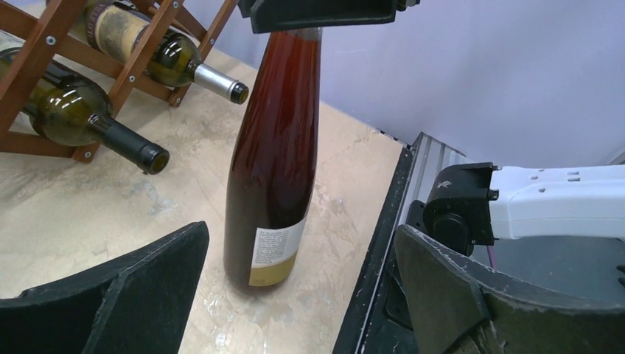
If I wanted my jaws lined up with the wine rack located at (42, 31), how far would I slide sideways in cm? 22.3 left
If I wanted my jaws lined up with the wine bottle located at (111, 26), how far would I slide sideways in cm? 25.8 left
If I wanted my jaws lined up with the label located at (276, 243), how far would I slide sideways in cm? 2.8 left
